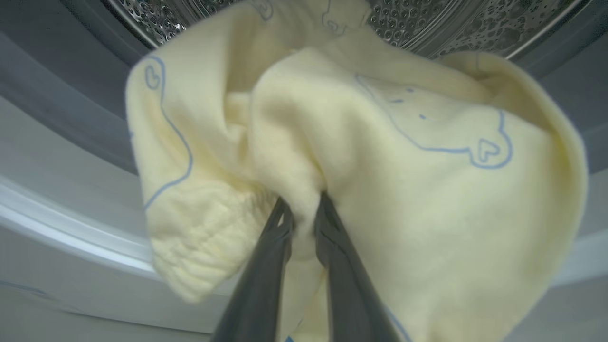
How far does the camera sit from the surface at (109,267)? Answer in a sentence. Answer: Looking through the camera, the surface at (109,267) is about 15.9 centimetres away.
